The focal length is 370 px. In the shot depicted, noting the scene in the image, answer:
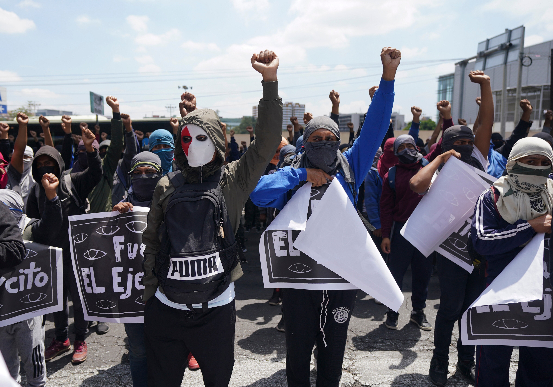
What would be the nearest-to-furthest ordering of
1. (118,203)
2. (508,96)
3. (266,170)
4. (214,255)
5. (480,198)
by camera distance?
(214,255) < (480,198) < (118,203) < (266,170) < (508,96)

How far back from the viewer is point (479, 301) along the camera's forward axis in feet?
7.65

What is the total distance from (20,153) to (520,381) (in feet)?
17.2

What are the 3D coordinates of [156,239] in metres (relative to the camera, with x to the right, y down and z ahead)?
(-0.71, 0.27, 2.20)

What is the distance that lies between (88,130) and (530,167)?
3.77 meters

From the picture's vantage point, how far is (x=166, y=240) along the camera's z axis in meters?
2.07

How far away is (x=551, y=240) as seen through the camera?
6.84 ft

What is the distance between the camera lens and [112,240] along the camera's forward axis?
9.98 feet

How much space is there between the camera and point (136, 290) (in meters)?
3.00

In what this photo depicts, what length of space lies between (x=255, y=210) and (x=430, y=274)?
18.2 ft

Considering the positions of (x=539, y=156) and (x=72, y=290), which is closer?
(x=539, y=156)

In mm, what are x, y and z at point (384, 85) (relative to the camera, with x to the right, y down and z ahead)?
(706, -703, 2436)

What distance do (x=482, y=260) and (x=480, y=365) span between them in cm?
77

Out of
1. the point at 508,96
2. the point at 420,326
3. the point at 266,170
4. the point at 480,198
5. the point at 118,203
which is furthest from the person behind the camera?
the point at 508,96

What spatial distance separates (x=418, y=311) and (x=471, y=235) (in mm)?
2039

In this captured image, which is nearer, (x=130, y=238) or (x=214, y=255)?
(x=214, y=255)

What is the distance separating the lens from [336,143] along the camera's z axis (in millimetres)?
2547

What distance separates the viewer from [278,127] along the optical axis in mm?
2104

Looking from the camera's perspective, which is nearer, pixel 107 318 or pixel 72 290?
pixel 107 318

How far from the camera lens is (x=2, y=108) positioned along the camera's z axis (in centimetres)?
3703

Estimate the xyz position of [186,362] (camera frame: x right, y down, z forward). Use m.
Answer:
(-0.54, 1.01, 2.24)

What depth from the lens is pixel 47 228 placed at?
298 centimetres

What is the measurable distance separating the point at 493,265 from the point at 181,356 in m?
2.10
